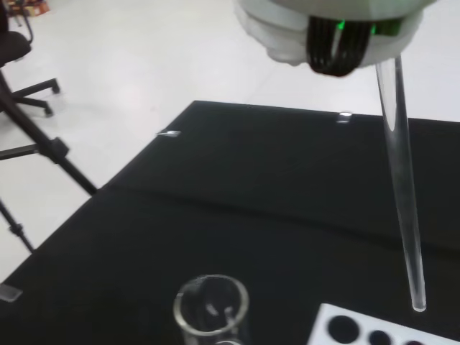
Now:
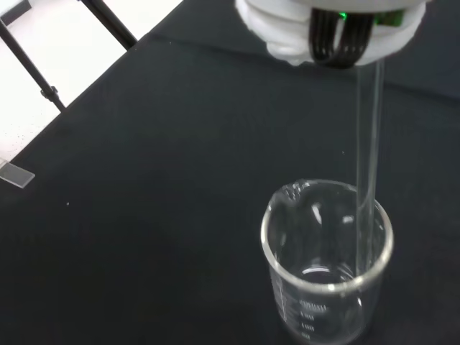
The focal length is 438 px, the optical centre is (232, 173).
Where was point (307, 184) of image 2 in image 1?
[204, 278]
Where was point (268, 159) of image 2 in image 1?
[191, 269]
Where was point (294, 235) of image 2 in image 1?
[199, 312]
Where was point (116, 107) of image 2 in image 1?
[83, 239]
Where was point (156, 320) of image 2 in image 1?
out of view
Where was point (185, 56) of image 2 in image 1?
[135, 199]
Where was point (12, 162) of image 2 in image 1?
[4, 283]
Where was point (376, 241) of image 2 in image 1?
[241, 308]
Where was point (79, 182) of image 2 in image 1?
[55, 294]
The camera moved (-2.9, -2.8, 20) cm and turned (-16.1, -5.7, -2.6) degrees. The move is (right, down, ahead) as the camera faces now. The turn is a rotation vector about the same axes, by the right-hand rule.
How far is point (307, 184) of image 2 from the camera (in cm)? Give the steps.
In image 1: (204, 278)
Lens distortion: small
Corrected for the turn = (204, 278) rotated by (16.1, 5.7, 2.6) degrees = (246, 152)
Disparity in x = 246 - 307 = -61 px
Pixels from centre = 246 - 232 = 14 px
Depth = (focal length · move right - pixels from centre · move ahead) / disparity = (438 · (-2.9) - 14 · 20) / (-61) = (-1270.2 - 280) / (-61) = -1550.2 / (-61) = 25.4 cm
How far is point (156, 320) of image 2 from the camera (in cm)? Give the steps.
In image 1: out of view, so can't triangulate
Depth by eye ≈ 31.7 cm
